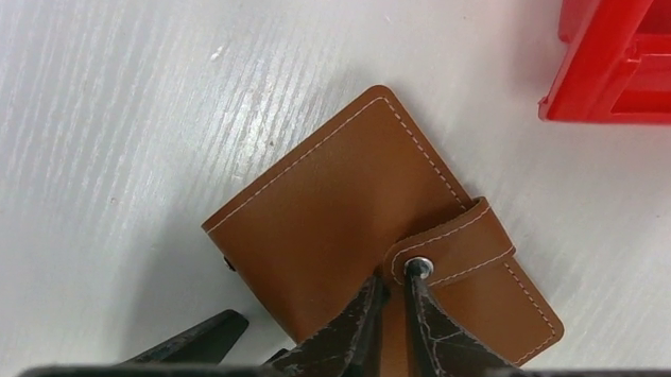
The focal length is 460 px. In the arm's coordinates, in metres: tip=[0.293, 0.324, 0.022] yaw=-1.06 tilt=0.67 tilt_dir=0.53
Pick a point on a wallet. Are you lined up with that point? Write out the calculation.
Wallet: pixel (359, 205)
Spot straight below the gripper: (391, 280)
Offset right in the picture ≈ -0.011 m
Offset up in the picture ≈ 0.026 m
Picture right, in the arm's axes = (cos(yaw), sin(yaw)) = (cos(-1.06), sin(-1.06)) = (0.489, -0.872)
Picture up, in the arm's axes = (-sin(yaw), cos(yaw)) = (0.872, 0.489)
Move = offset right × picture right + offset up × picture up = -0.011 × (0.489, -0.872) + 0.026 × (0.872, 0.489) = (0.017, 0.022) m
Goal = tip + move = (0.293, 0.324) + (0.017, 0.022) = (0.310, 0.346) m
Length of the move = √(0.017² + 0.022²) = 0.028 m
Lined up (within 0.02 m)? 0.028 ≥ 0.02, so no
